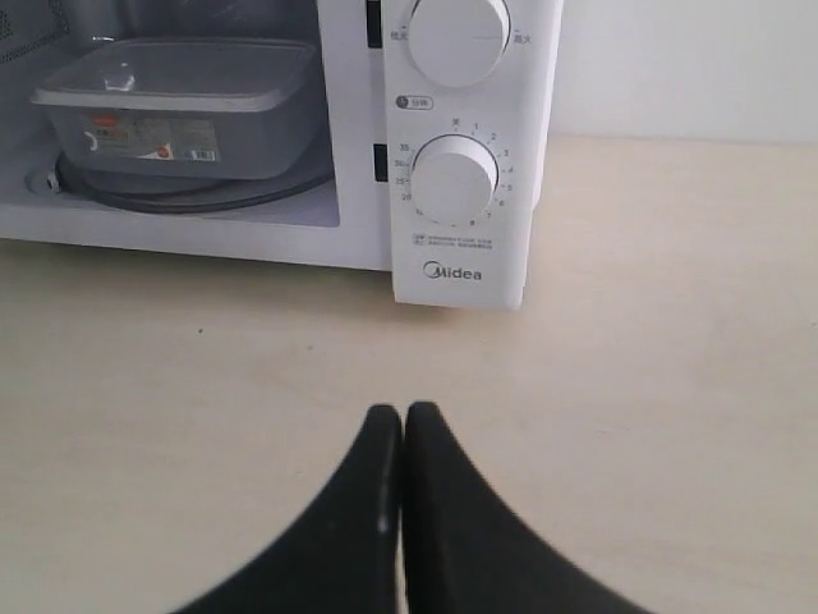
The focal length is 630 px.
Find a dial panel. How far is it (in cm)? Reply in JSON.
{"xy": [458, 284], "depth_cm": 36.9}
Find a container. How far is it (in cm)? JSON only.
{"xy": [180, 104], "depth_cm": 40.6}
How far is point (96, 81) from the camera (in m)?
0.446
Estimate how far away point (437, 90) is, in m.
0.304
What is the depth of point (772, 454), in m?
0.310
